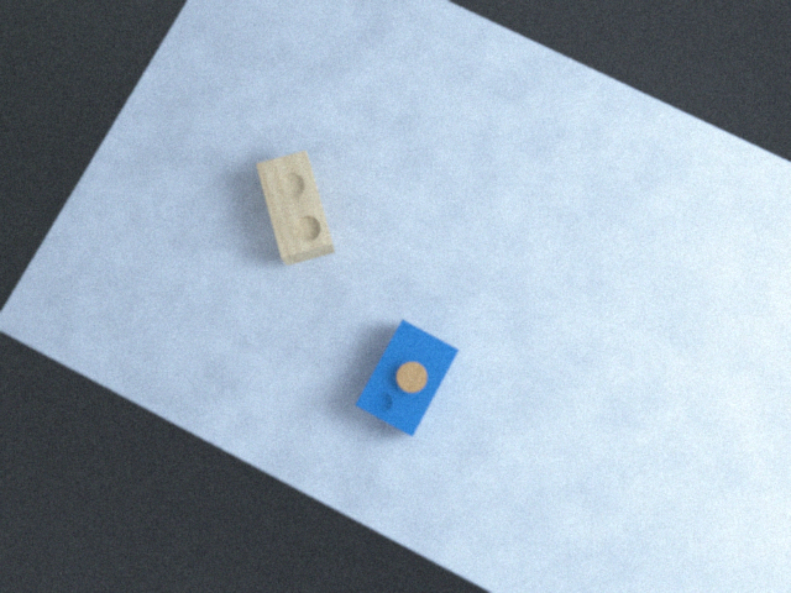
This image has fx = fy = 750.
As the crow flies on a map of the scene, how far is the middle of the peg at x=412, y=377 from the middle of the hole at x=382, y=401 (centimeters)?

5 centimeters

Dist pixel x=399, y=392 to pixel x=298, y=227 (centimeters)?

26 centimeters

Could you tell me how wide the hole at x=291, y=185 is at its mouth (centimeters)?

3 centimeters

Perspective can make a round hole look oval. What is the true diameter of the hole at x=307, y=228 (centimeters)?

3 centimeters

